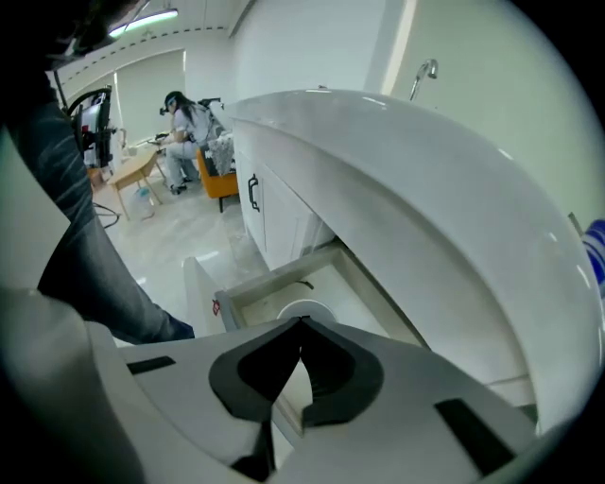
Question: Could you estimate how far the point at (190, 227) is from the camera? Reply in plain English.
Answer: Seen from the camera, the point at (190, 227) lies at a depth of 0.95 m.

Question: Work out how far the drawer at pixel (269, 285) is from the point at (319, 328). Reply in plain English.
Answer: The vector from the drawer at pixel (269, 285) to the point at (319, 328) has a length of 0.15 m.

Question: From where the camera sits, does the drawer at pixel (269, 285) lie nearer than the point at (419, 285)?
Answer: no

